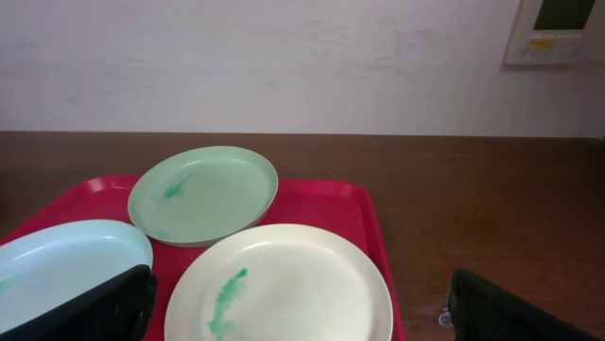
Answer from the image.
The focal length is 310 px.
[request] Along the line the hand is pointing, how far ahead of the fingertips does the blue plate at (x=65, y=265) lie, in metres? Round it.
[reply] Estimated 0.18m.
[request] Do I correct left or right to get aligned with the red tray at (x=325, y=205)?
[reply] Hmm, right.
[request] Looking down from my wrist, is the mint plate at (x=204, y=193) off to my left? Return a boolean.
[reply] true
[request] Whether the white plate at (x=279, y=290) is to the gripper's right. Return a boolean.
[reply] false
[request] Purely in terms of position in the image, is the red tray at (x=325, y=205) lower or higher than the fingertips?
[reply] The red tray at (x=325, y=205) is higher in the image.
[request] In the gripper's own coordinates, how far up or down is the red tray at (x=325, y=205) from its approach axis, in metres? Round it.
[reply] Move 0.14m down.
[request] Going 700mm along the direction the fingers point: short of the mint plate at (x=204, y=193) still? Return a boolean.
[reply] false
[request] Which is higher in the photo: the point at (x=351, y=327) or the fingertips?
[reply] The fingertips are higher in the photo.
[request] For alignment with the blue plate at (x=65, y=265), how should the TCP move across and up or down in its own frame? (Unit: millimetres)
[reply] It's 248mm left and 154mm down.
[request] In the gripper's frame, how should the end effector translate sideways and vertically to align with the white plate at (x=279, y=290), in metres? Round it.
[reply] It's 0.02m left and 0.16m down.
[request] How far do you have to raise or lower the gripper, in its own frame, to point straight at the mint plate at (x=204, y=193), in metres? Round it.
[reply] You'd move 0.14m down.
